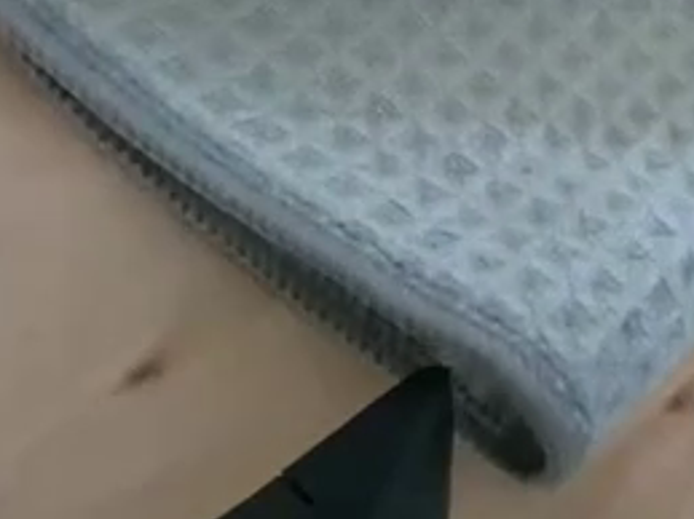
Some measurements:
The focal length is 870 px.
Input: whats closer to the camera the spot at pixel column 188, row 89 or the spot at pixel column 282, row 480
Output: The spot at pixel column 282, row 480, it seems.
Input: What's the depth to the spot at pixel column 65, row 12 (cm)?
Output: About 12 cm.
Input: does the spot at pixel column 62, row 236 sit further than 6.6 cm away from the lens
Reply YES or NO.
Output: YES.
